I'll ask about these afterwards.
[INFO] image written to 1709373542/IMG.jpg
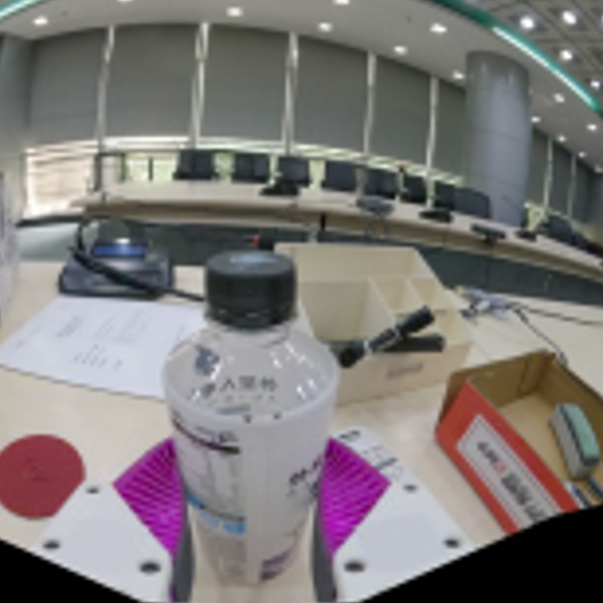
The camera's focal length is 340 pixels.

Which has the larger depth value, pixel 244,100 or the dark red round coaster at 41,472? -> Pixel 244,100
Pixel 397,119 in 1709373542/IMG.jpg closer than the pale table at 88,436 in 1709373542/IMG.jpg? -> No
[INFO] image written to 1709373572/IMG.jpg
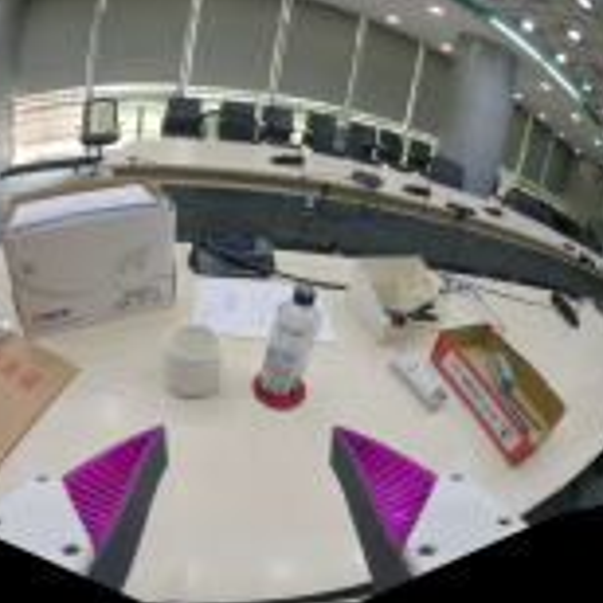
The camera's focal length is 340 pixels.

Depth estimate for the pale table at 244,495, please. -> 0.39 m
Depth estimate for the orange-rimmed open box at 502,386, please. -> 0.67 m
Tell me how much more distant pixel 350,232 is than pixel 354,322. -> 1.40 m
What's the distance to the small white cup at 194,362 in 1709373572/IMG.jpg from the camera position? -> 0.46 m
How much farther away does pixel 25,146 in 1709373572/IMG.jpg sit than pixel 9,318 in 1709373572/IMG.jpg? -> 2.83 m
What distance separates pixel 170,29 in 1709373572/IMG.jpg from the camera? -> 3.34 m
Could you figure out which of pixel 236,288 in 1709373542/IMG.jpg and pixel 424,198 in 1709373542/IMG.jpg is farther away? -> Pixel 424,198 in 1709373542/IMG.jpg
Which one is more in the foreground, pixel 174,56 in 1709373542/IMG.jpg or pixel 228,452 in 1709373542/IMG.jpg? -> Pixel 228,452 in 1709373542/IMG.jpg
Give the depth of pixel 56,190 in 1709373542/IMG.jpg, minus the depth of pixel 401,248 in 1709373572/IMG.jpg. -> 1.54 m
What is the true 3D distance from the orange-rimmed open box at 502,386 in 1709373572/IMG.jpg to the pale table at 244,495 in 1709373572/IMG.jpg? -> 0.61 m
